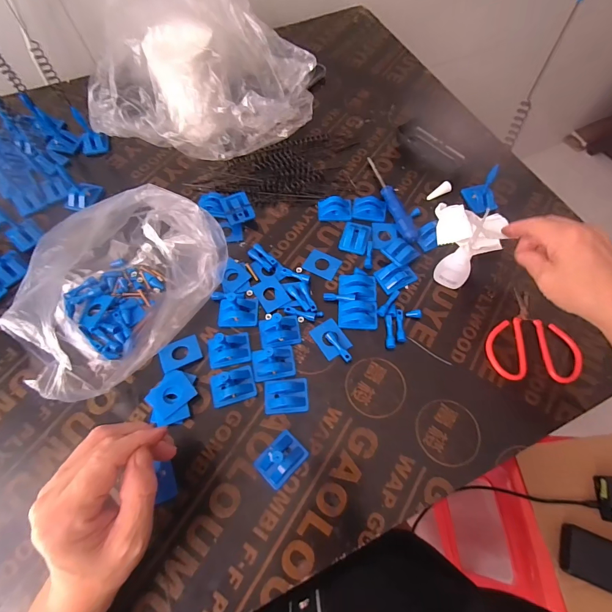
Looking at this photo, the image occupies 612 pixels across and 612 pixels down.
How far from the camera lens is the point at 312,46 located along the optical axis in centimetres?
63.7

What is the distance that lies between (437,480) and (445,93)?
580 mm

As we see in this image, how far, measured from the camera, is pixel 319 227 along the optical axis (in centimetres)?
45.2

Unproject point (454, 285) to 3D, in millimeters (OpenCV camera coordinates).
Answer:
(176, -25, 396)

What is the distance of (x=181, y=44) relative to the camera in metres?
0.45

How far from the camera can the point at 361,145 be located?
0.52m

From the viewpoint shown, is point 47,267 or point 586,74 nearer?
point 47,267

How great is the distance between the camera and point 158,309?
398mm

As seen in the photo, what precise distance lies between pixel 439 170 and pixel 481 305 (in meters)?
0.22

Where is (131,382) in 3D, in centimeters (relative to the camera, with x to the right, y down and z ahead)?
(-18.3, 8.0, 37.1)

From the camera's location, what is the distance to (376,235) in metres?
0.44

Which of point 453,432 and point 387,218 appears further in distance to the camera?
point 387,218

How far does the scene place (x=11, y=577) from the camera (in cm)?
30.2

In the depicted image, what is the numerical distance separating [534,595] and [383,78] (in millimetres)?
927

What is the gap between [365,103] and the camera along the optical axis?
0.56 m

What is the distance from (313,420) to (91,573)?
0.645 ft

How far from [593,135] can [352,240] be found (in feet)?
6.12

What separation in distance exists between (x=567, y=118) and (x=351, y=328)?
1.86 meters

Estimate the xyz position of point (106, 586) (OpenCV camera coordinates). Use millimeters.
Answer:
(-130, 184, 232)

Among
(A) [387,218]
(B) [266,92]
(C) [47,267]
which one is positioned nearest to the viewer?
(C) [47,267]

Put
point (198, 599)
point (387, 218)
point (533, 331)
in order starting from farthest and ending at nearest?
1. point (387, 218)
2. point (533, 331)
3. point (198, 599)

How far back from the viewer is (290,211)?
1.535 ft

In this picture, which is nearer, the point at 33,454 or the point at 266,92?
the point at 33,454
